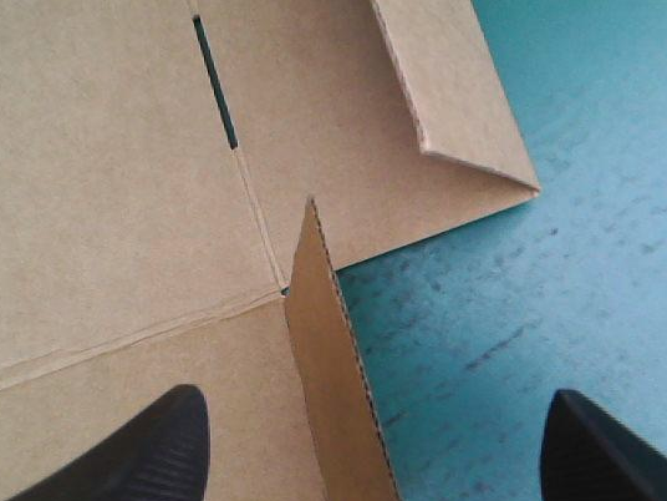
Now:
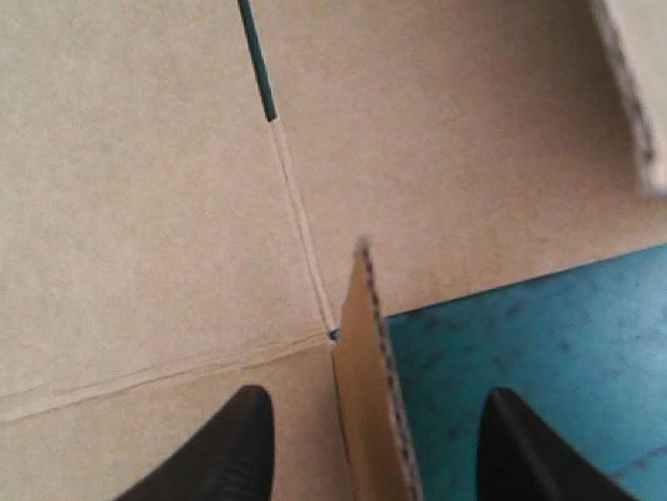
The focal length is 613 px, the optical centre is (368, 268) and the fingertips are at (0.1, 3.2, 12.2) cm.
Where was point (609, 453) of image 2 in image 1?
[467, 351]
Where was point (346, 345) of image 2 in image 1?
[297, 288]
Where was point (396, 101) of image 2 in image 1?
[321, 133]
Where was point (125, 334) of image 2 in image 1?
[127, 305]
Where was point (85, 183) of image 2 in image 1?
[91, 196]
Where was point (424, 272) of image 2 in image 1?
[345, 243]
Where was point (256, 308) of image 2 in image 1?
[227, 278]
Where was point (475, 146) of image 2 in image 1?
[374, 160]
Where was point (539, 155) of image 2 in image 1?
[413, 163]
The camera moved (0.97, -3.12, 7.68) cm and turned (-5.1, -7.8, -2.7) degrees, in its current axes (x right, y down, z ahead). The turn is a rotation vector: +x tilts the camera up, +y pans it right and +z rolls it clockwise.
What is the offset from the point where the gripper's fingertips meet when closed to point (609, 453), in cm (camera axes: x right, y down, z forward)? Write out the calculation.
In image 1: (467, 351)
Lens distortion: small
Without the rotation = (467, 351) rotated by (5.1, 7.8, 2.7) degrees = (551, 304)
Shift in y = 304 - 453 = -149 px
Pixels from centre = 304 - 268 = 36 px
Depth = (focal length * move down - pixels from centre * move ahead) / shift = (613 * (-3.12) - 36 * 7.68) / (-149) = (-1912.56 - 276.48) / (-149) = -2189.04 / (-149) = 14.7 cm
Right of the camera = (x - centre x) * depth / focal length = (609 - 368) * 14.7 / 613 = 5.8 cm
Down from the camera = (y - centre y) * depth / focal length = (453 - 268) * 14.7 / 613 = 4.4 cm
From the fingertips = (right, down, depth) - fingertips = (5.8, 4.4, 14.7) - (0.1, 3.2, 12.2) = (5.7, 1.2, 2.5) cm
Would the fingertips close on that exact spot? no
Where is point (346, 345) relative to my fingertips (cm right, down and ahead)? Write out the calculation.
In image 1: (297, 288)
Lens distortion: small
Without the rotation = (297, 288) rotated by (5.1, 7.8, 2.7) degrees = (381, 232)
Shift in y = 232 - 345 = -113 px
Pixels from centre = 232 - 268 = -36 px
Depth = (focal length * move down - pixels from centre * move ahead) / shift = (613 * (-3.12) - (-36) * 7.68) / (-113) = (-1912.56 - (-276.48)) / (-113) = -1636.08 / (-113) = 14.5 cm
Right of the camera = (x - centre x) * depth / focal length = (346 - 368) * 14.5 / 613 = -0.5 cm
Down from the camera = (y - centre y) * depth / focal length = (345 - 268) * 14.5 / 613 = 1.8 cm
From the fingertips = (right, down, depth) - fingertips = (-0.5, 1.8, 14.5) - (0.1, 3.2, 12.2) = (-0.6, -1.4, 2.3) cm
Would the fingertips close on that exact spot? no
